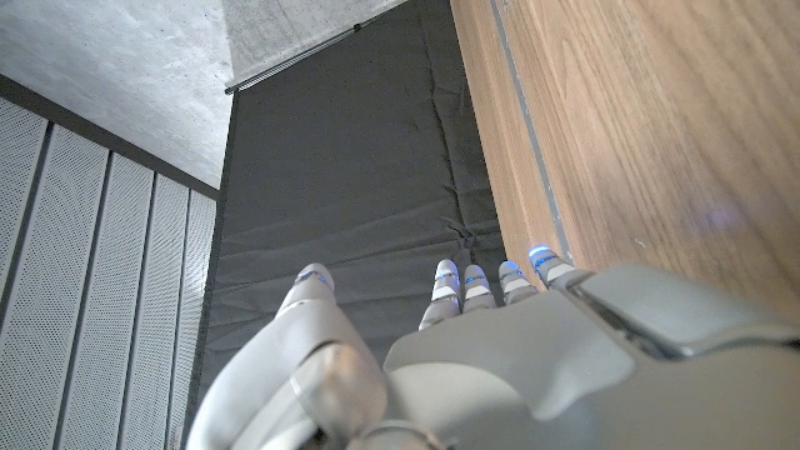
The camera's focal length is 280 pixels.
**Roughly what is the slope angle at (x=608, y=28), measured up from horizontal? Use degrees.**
0°

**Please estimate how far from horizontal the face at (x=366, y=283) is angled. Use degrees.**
84°

